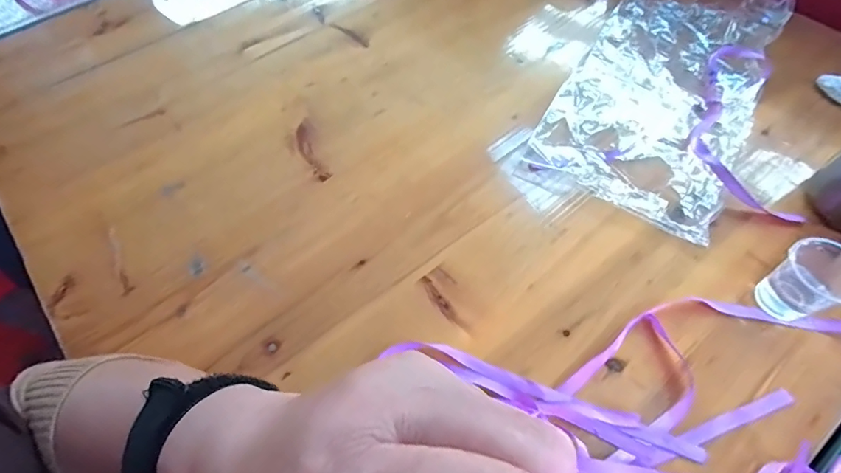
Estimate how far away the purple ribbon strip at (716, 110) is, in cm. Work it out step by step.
Opposite edges: (734, 45), (778, 220)
True size ≈ 17.4 cm
Size in the image = √((778 − 734)² + (220 − 45)²) = 180 px
Focal length ≈ 470 px
Distance = focal length × true size / size in the image = 470 × 17.4 / 180 = 45.4 cm
